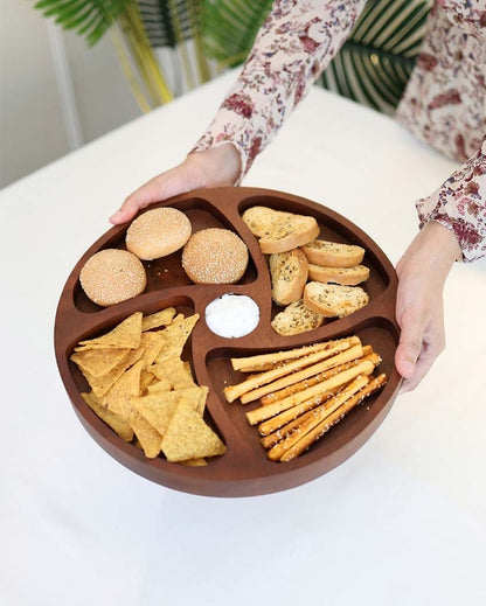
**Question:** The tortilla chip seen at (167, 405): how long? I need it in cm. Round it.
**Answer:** 6

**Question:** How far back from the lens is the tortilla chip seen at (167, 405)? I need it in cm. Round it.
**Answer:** 95

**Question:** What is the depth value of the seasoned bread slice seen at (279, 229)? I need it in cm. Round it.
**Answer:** 109

